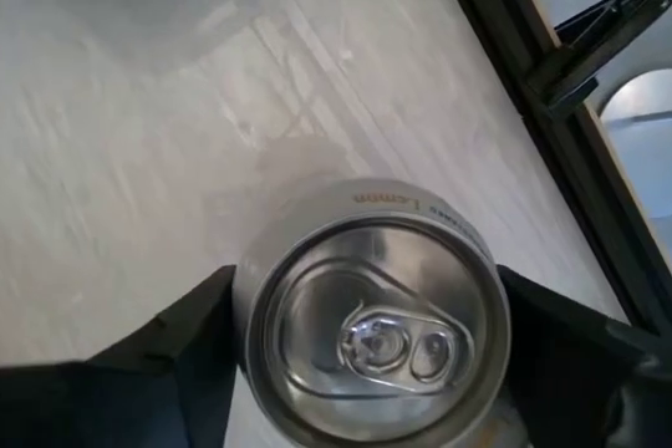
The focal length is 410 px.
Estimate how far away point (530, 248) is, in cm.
23.2
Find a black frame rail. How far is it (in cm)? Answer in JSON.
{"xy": [548, 60], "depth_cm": 17.0}
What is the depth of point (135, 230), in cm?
20.0
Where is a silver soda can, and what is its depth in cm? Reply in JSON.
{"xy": [373, 324], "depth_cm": 9.0}
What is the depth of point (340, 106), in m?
0.20
